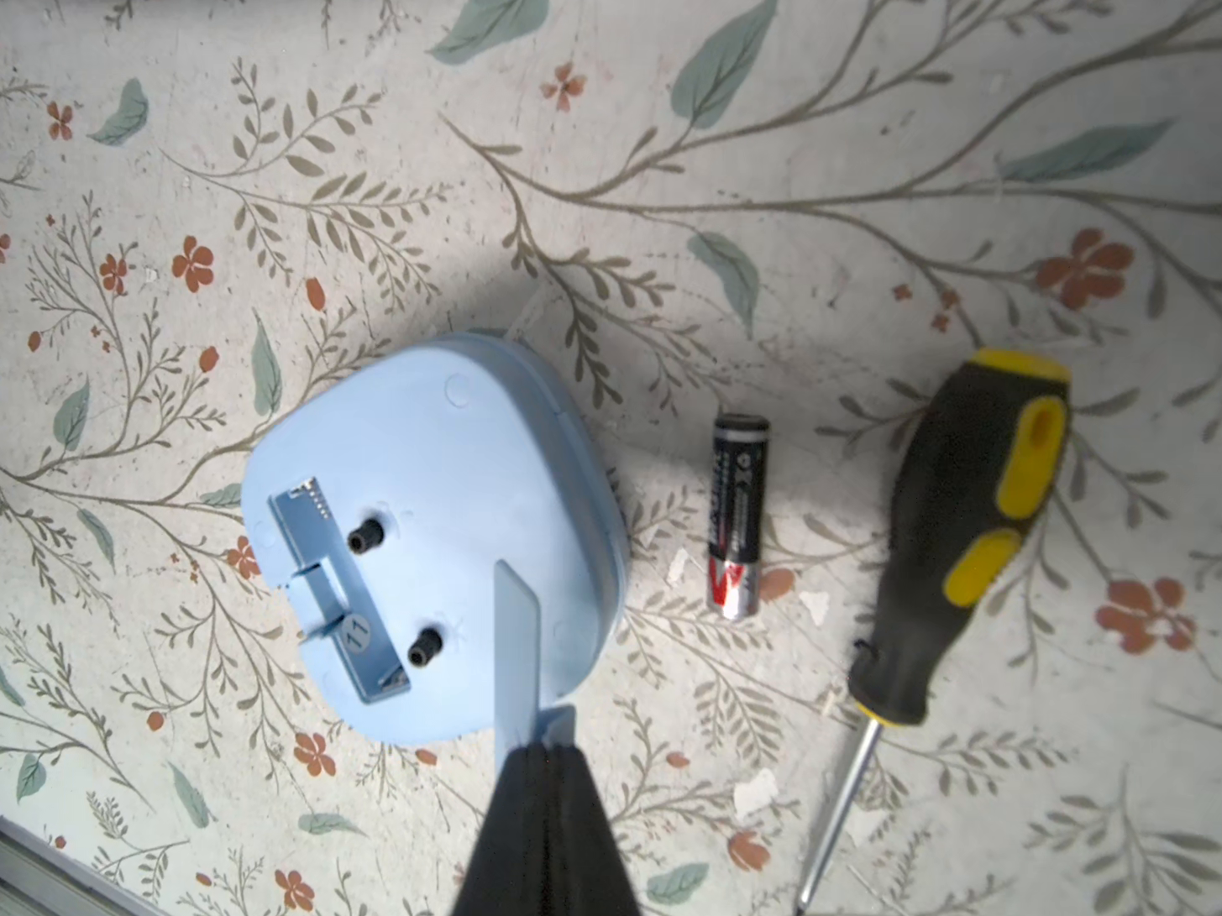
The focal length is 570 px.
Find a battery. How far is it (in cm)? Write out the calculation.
Position in the image: (741, 431)
Edge pixels: (729, 618), (742, 414)
Size in the image = √((742 − 729)² + (618 − 414)²) = 204 px
Physical size ≈ 4.9 cm
Distance = focal length × physical size / size in the image = 570 × 4.9 / 204 = 13.7 cm
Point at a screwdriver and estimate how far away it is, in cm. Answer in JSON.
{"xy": [976, 473], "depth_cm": 11.4}
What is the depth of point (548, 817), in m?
0.08
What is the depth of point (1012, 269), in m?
0.13
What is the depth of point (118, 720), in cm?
24.0
